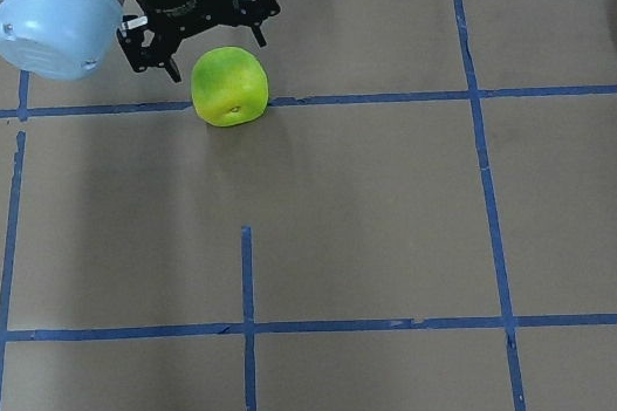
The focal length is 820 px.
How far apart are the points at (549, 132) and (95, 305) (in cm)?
49.8
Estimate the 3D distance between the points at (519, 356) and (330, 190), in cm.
23.5
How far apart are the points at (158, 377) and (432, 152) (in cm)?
35.6
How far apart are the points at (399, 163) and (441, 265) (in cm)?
11.2
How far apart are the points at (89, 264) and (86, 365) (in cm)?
10.1
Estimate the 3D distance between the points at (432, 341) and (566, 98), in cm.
29.8
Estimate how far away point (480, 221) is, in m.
0.817
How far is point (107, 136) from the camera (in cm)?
87.4
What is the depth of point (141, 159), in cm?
86.4
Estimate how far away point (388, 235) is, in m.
0.816
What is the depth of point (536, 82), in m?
0.874
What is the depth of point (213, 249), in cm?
82.1
